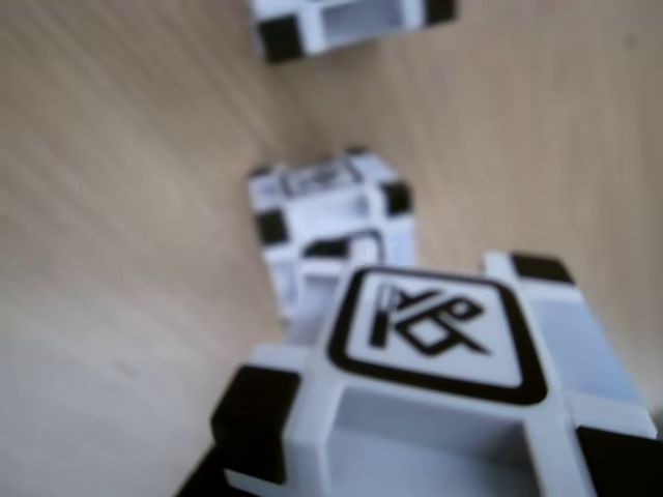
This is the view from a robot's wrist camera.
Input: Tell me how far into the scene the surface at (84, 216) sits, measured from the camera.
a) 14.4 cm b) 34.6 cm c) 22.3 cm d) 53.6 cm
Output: a) 14.4 cm
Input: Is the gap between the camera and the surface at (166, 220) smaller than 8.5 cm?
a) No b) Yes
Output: a) No
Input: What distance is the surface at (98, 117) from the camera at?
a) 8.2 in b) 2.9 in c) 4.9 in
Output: c) 4.9 in
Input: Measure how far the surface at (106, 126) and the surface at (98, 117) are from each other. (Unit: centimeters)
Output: 0.5 cm
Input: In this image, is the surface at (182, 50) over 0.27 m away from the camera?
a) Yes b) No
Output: b) No
